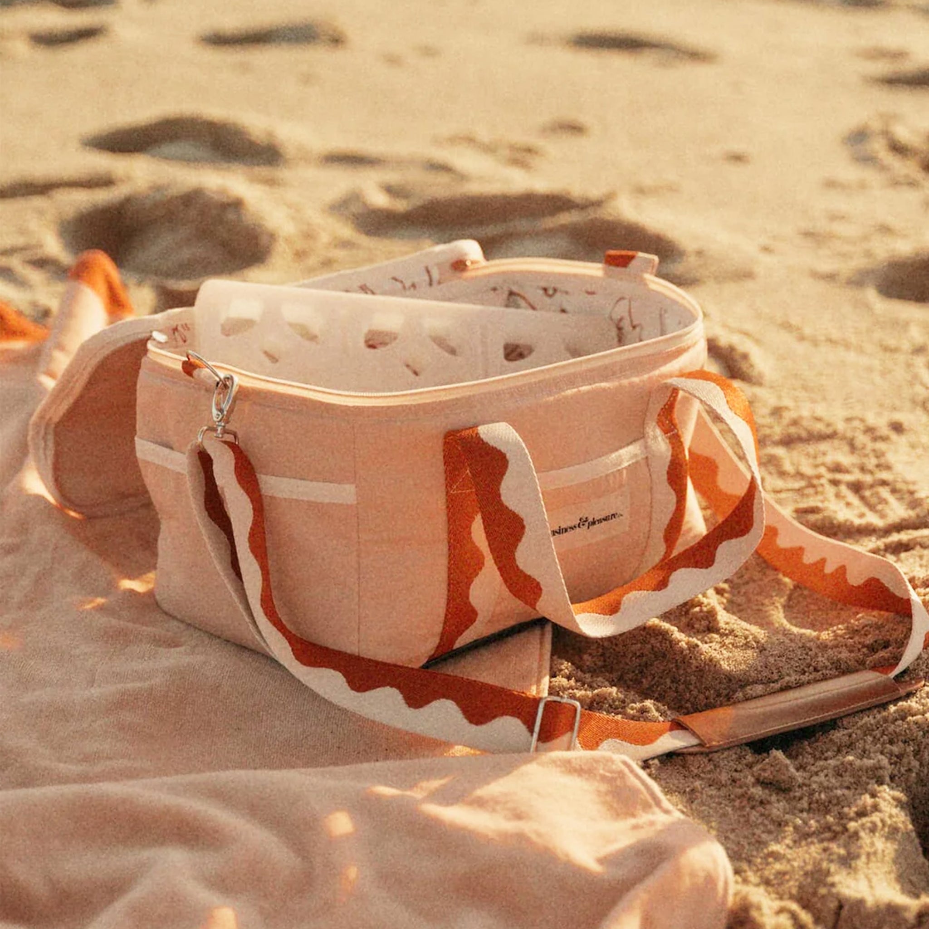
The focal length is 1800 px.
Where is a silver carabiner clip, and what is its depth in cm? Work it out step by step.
Location: (218, 399)
Edges: (202, 355), (226, 438)
Apparent size = sqrt((226 - 202)^2 + (438 - 355)^2) = 86 px
True size: about 5.5 cm
Distance from the camera = focal length * true size / apparent size = 1800 * 5.5 / 86 = 115.1 cm
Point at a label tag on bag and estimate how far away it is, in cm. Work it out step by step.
Location: (590, 520)
Edges: (552, 535), (628, 505)
Apparent size = sqrt((628 - 552)^2 + (535 - 505)^2) = 82 px
True size: about 5.7 cm
Distance from the camera = focal length * true size / apparent size = 1800 * 5.7 / 82 = 125.1 cm
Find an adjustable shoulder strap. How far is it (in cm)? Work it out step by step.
Location: (461, 695)
Edges: (204, 539), (884, 701)
Apparent size = sqrt((884 - 204)^2 + (701 - 539)^2) = 699 px
True size: about 45.1 cm
Distance from the camera = focal length * true size / apparent size = 1800 * 45.1 / 699 = 116.1 cm
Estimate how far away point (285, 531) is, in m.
1.18
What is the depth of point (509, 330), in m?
1.34
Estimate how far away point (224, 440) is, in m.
1.15
